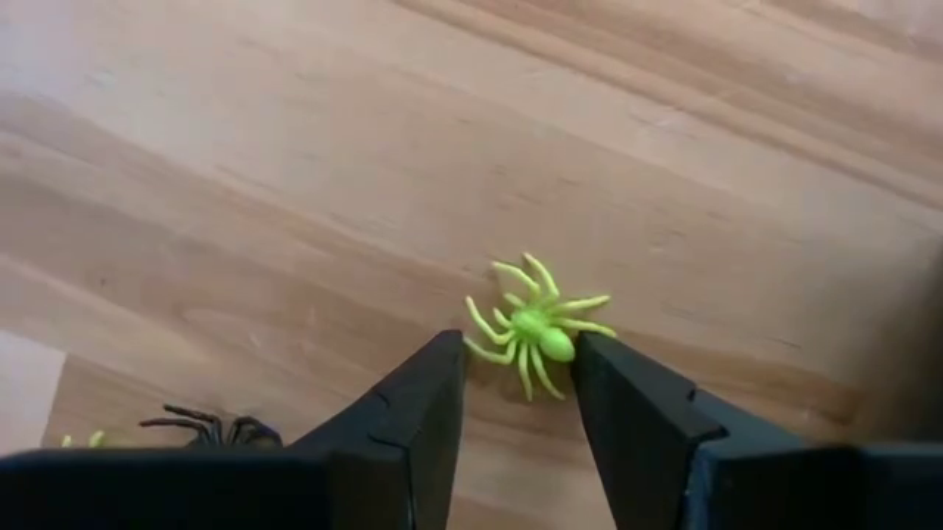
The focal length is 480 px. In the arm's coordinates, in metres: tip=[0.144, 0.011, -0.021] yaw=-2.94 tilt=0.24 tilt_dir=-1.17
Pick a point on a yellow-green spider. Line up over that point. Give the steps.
Yellow-green spider: at (534, 327)
Going straight down, the gripper lands at: (525, 346)
Gap right in the image ≈ 0.001 m
Gap up in the image ≈ 0.006 m
Image right, in the arm's axes = (cos(yaw), sin(yaw)) = (cos(-2.94), sin(-2.94)) = (-0.980, -0.200)
Image up, in the arm's axes = (-sin(yaw), cos(yaw)) = (0.200, -0.980)
Move = gap right · image right + gap up · image up = 0.001 · (-0.980, -0.200) + 0.006 · (0.200, -0.980) = (0.000, -0.006) m
Goal = tip + move = (0.144, 0.011) + (0.000, -0.006) = (0.144, 0.005) m
Distance to move = √(0.000² + (-0.006)²) = 0.006 m
Lined up already (within 0.02 m)? 0.006 < 0.02, so yes
